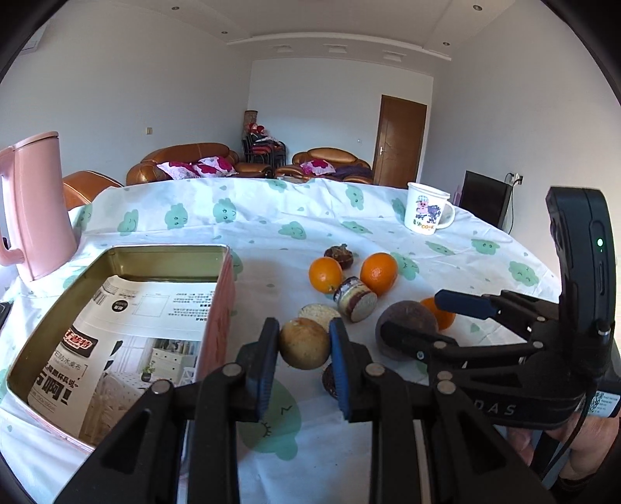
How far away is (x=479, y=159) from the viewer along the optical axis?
1856 millimetres

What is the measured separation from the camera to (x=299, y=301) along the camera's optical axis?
0.23 m

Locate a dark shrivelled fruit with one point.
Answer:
(339,256)

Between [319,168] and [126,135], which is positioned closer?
[126,135]

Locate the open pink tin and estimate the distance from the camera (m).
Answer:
(217,318), 0.149 m

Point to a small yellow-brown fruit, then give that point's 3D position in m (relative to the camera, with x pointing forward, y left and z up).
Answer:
(305, 343), at (0.102, -0.001, -0.035)

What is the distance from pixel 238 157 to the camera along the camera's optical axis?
11.731ft

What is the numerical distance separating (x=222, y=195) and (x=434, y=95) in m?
4.63

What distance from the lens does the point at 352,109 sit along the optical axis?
11.862ft

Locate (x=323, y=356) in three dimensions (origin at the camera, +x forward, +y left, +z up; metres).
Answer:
(0.104, -0.009, -0.042)

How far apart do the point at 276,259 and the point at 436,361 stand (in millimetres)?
229

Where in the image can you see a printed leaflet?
[128, 330]

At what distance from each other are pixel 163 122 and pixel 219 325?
3.26 metres

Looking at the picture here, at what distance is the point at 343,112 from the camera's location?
3674 mm

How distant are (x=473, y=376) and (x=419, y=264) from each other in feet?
0.88

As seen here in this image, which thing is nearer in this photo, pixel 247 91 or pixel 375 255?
pixel 375 255

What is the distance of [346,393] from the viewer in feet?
0.23

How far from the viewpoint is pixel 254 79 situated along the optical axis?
3650 millimetres

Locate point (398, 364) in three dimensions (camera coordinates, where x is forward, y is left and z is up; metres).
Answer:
(0.168, -0.076, -0.079)

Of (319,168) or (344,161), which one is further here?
(344,161)

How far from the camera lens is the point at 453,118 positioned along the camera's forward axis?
2.38 m
